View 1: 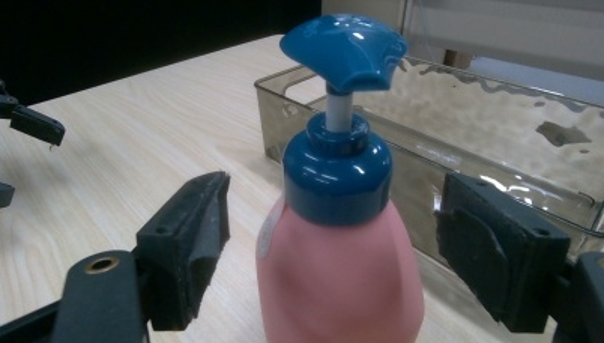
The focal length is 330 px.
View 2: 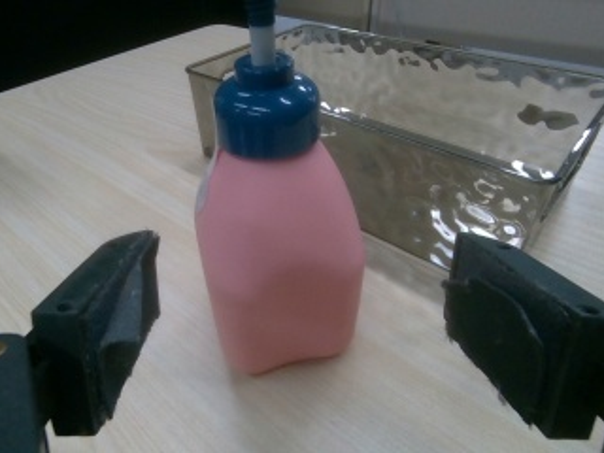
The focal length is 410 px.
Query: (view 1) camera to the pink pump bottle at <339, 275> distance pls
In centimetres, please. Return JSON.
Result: {"value_cm": 10.8}
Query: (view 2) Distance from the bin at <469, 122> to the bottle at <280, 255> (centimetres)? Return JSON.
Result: {"value_cm": 26.8}
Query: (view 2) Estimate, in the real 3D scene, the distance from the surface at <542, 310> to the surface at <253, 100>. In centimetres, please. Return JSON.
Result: {"value_cm": 9.6}
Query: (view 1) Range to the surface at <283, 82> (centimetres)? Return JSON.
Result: {"value_cm": 31.2}
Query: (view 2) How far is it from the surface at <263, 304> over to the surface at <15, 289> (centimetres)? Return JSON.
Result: {"value_cm": 18.1}
